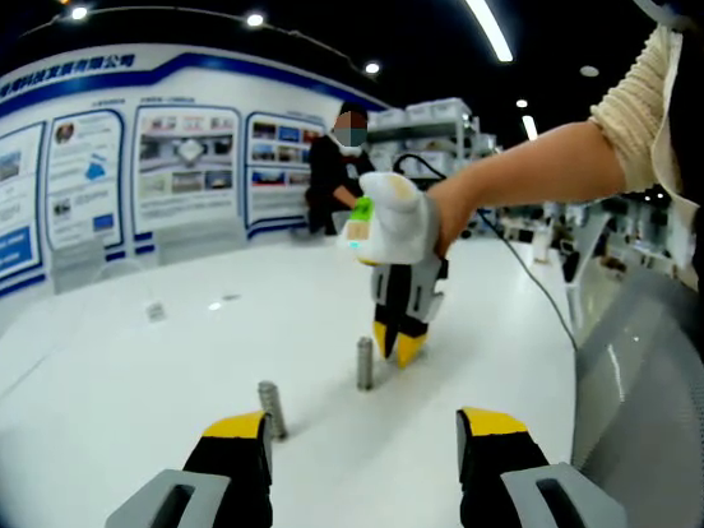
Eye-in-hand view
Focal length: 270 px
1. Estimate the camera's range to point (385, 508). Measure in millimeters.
Roughly 120 millimeters
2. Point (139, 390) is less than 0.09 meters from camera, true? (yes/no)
No
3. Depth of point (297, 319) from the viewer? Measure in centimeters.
Roughly 41.9 centimeters
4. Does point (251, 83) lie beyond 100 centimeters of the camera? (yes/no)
Yes
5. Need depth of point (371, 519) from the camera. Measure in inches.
Roughly 4.4 inches
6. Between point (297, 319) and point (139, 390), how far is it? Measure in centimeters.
Roughly 26.6 centimeters
